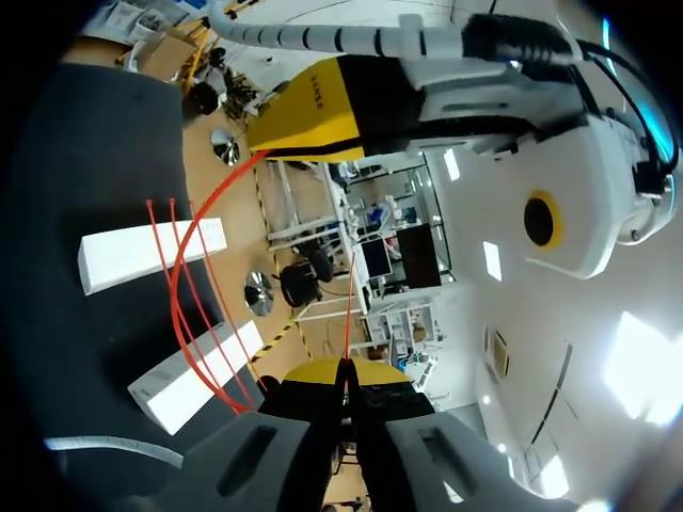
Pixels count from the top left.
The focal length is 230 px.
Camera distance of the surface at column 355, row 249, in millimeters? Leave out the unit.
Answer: 2016
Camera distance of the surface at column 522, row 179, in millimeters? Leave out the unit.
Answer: 1704
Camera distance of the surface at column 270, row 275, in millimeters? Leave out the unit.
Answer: 1962
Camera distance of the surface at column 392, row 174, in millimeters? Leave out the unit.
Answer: 5397
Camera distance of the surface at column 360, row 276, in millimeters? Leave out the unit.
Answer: 1963
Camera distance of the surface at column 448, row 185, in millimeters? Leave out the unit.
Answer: 4461
